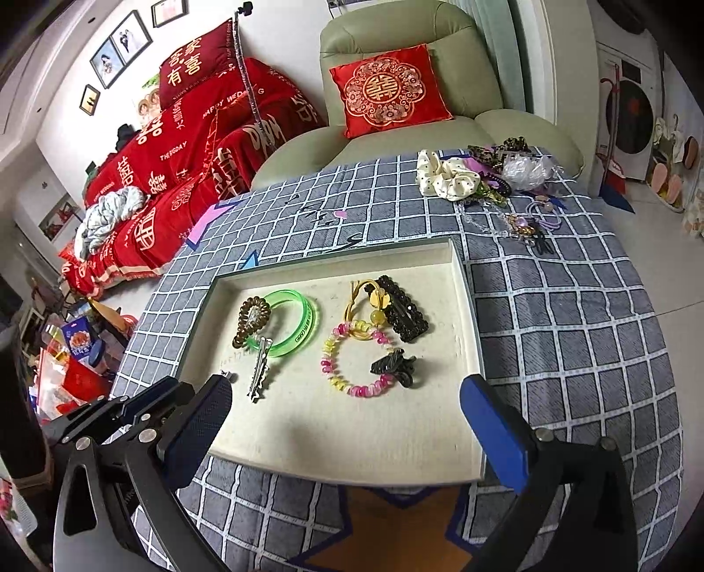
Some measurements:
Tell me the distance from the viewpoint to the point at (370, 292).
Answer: 0.267m.
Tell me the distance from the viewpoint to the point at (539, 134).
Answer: 0.472m.
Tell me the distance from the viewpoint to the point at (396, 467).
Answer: 0.169m.
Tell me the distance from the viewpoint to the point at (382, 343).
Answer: 0.226m.
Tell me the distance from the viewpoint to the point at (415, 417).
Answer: 0.188m.
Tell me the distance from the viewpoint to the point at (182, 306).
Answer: 0.374m.
